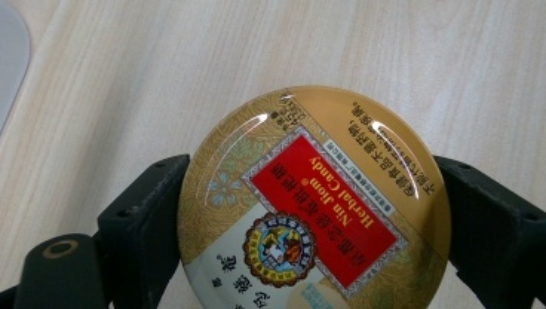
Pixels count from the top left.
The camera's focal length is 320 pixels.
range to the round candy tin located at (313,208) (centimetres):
7.7
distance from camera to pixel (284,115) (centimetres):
7.9
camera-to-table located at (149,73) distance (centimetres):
13.5
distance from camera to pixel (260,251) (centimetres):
7.7
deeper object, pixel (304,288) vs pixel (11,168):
pixel (11,168)
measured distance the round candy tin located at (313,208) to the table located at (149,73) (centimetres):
9.6
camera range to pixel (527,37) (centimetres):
13.8
